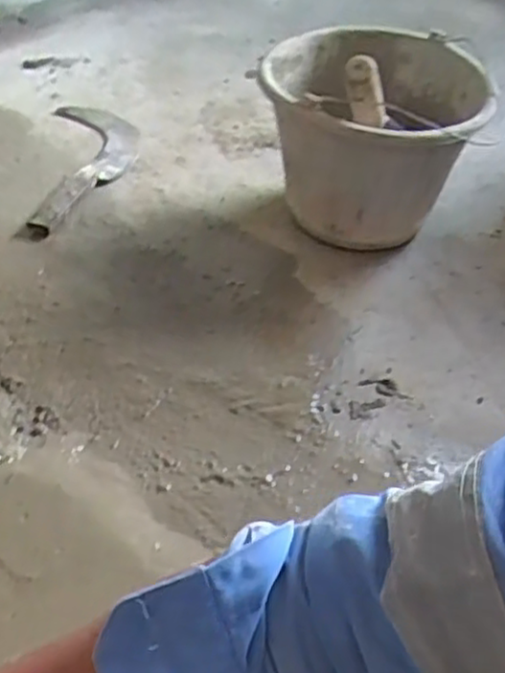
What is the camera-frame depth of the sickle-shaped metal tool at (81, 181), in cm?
106.7
